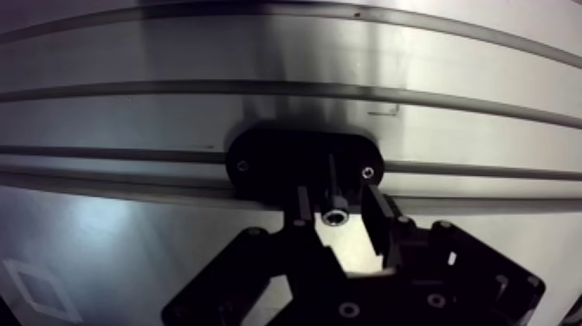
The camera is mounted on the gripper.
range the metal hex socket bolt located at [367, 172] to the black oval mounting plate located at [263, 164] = 2.7 inches
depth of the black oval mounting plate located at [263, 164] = 8.3 inches
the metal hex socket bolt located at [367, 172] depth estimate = 8.4 inches
